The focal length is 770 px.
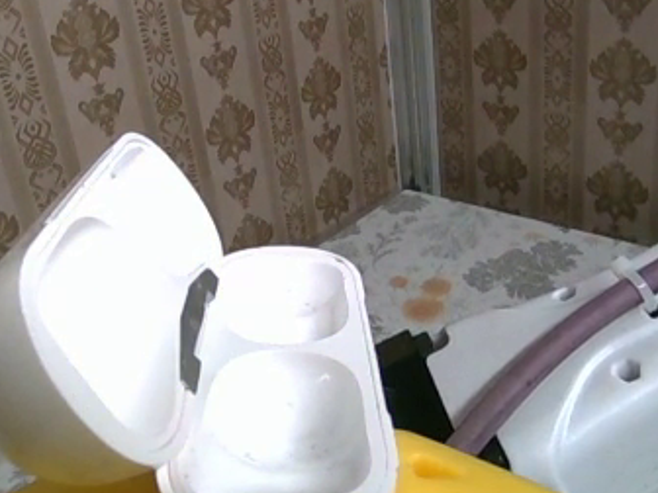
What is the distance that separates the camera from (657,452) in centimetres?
18.6

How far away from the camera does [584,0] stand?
2.615 ft

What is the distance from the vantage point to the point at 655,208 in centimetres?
85.1

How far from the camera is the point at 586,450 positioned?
0.180m

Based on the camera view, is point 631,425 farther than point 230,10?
No

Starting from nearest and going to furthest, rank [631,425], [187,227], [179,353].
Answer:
[179,353] < [187,227] < [631,425]

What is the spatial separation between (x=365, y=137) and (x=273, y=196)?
16.7 cm

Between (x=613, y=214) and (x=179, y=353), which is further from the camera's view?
(x=613, y=214)

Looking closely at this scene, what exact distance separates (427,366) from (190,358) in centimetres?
14.3

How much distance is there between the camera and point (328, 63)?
0.875 metres

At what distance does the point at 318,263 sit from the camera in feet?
0.346

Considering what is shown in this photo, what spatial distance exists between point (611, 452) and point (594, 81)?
719 millimetres

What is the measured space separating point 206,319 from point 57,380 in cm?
3.5

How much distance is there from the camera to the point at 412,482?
76 mm

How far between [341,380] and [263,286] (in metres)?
0.026

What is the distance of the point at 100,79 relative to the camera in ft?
2.150

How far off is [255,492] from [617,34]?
0.820 meters

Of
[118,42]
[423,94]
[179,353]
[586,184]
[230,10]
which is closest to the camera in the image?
[179,353]

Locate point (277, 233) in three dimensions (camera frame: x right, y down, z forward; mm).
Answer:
(-61, -15, 878)

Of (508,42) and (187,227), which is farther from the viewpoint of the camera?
(508,42)

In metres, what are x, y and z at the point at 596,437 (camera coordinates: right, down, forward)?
(0.060, 0.043, 0.180)

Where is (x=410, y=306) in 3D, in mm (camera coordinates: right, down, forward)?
(77, 57, 754)

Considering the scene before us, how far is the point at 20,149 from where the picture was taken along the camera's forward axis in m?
0.615
